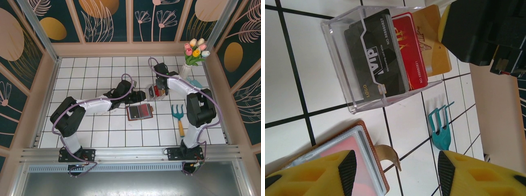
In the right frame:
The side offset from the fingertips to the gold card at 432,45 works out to 4.6 centimetres right.
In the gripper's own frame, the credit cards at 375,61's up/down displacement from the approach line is 3.0 centimetres up.
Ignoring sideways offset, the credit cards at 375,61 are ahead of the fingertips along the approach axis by 11.0 centimetres.
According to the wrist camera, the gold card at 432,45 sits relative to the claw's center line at 4.2 centimetres up.
